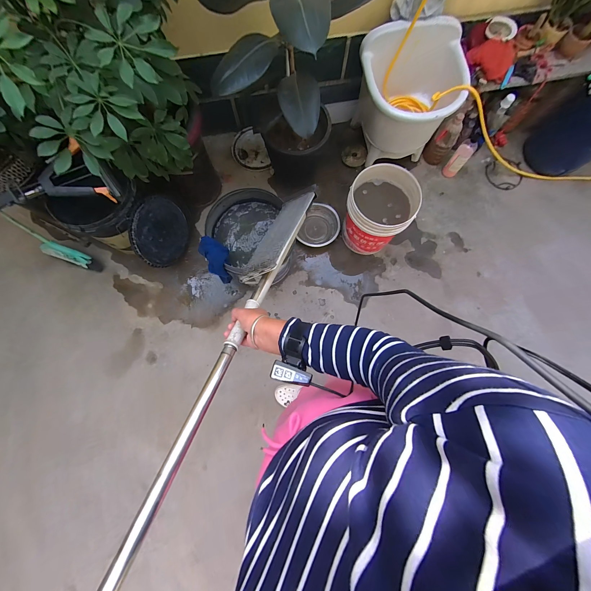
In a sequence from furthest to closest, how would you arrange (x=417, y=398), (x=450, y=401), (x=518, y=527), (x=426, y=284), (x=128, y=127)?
1. (x=426, y=284)
2. (x=128, y=127)
3. (x=417, y=398)
4. (x=450, y=401)
5. (x=518, y=527)

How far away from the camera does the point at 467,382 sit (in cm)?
19.5

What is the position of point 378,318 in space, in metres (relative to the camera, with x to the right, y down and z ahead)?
(0.473, 0.128, 1.443)

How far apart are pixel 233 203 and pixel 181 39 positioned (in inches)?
22.99

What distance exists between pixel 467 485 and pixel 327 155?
1707 mm

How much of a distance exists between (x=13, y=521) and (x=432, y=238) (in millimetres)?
2547

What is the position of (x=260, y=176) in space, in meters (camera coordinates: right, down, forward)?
(-0.211, -0.724, 1.548)

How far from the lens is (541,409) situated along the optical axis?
0.502ft

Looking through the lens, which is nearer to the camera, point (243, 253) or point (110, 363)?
point (243, 253)

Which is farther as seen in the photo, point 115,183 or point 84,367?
point 84,367

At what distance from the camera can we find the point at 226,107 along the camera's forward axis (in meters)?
1.48

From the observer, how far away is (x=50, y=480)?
121.1 centimetres

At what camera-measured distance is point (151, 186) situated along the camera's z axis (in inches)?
46.45

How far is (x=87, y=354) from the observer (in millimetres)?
1330

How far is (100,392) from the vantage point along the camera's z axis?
1283 millimetres

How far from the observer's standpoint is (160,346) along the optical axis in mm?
1369

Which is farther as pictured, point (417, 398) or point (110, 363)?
point (110, 363)

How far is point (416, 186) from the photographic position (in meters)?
1.12

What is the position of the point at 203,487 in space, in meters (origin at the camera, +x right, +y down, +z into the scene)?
(-0.439, 0.920, 1.219)

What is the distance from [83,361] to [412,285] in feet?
5.93

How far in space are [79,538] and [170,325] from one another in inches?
41.31

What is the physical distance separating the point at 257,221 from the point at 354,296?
68.5 centimetres

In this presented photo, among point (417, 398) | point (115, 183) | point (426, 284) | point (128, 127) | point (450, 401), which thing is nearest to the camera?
point (450, 401)
